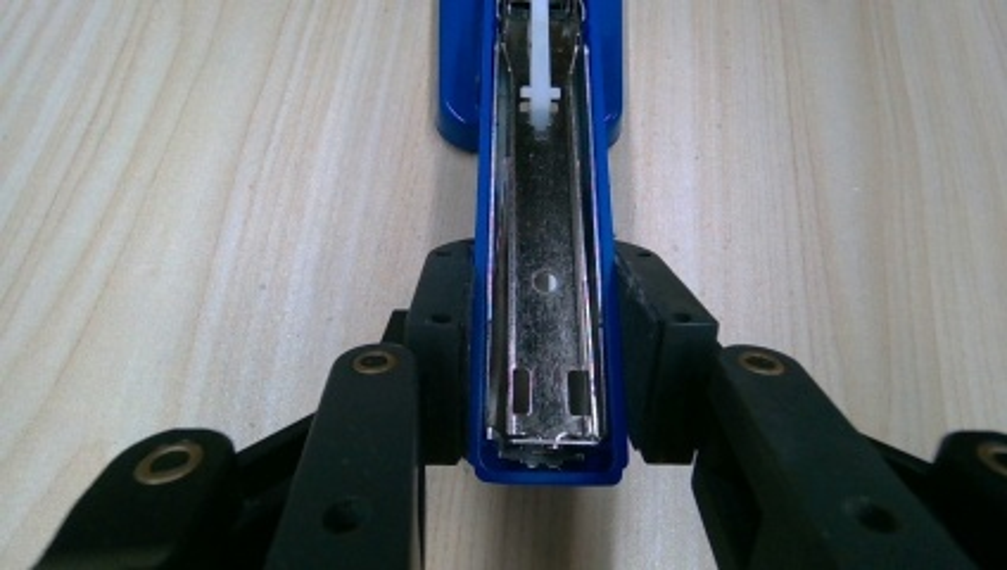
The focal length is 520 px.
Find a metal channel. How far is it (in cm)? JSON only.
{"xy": [547, 359], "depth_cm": 8.5}
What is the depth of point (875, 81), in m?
0.152
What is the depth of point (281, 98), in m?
0.144
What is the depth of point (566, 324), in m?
0.088
